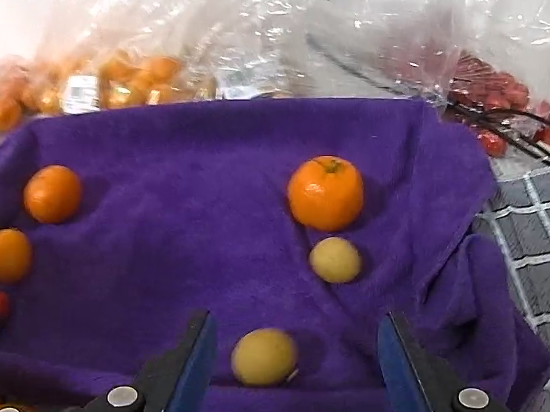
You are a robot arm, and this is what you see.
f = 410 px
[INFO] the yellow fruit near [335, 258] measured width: 2.6 centimetres
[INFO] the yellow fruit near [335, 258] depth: 20.4 centimetres
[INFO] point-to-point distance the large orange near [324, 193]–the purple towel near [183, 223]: 9.3 centimetres
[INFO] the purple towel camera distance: 24.7 centimetres
